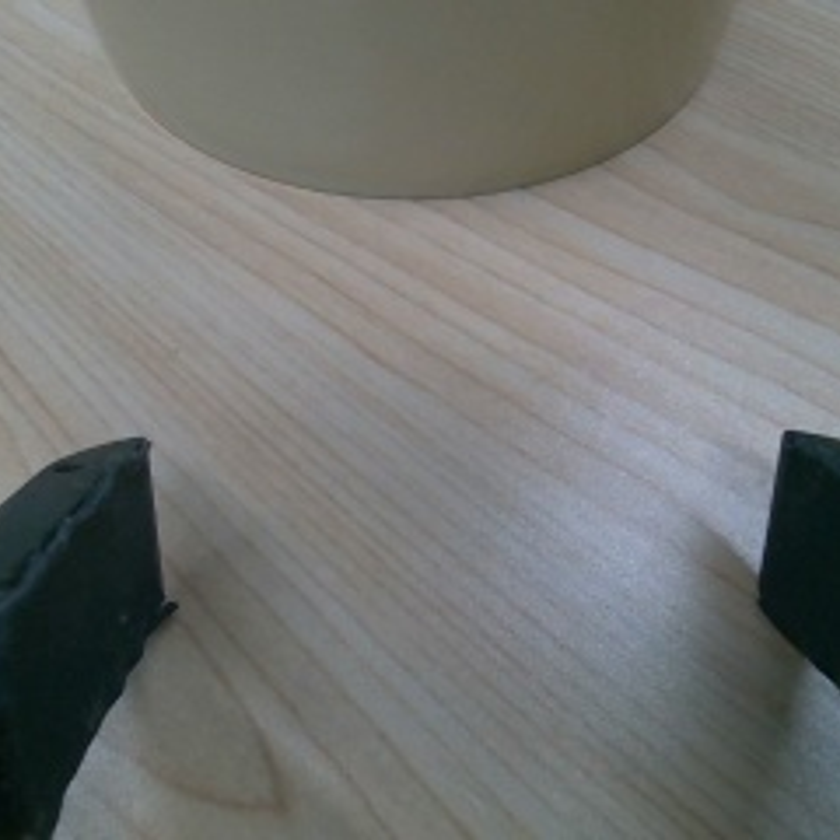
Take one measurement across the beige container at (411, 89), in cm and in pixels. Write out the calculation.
Actual size ≈ 10.4 cm
Opposite edges: (138, 99), (687, 99)
Size in the image = 687 − 138 = 549 px
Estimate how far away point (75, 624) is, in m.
0.07
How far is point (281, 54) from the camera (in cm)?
11.5
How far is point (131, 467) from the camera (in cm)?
7.9
